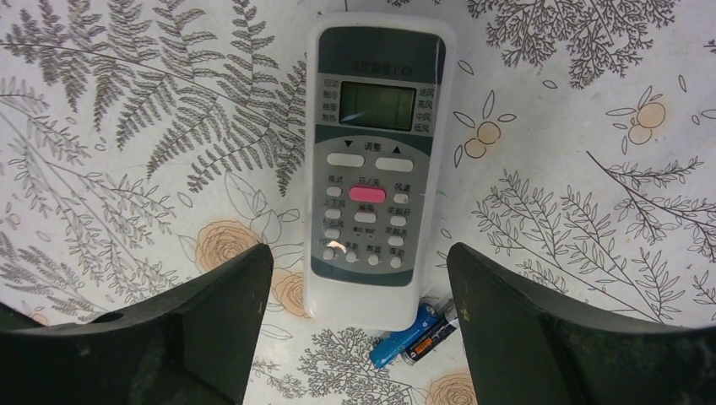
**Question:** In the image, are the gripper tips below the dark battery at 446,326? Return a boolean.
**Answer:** false

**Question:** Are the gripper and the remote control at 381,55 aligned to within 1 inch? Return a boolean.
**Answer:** false

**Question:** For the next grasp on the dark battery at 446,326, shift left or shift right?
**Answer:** right

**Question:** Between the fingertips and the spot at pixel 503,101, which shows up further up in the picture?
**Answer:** the spot at pixel 503,101

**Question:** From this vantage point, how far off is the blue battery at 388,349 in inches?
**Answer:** 7.2

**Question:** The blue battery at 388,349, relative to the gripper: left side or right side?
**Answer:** right

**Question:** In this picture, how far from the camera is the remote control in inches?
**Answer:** 5.0

